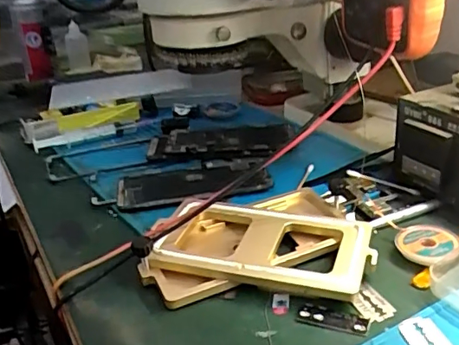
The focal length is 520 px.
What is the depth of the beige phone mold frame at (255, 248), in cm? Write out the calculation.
Endpoints: (163, 237), (376, 264)
Real size ≈ 15.4 cm
Apparent size = sqrt((376 - 163)^2 + (264 - 237)^2) = 215 px
Depth = focal length * real size / apparent size = 520 * 15.4 / 215 = 37.2 cm
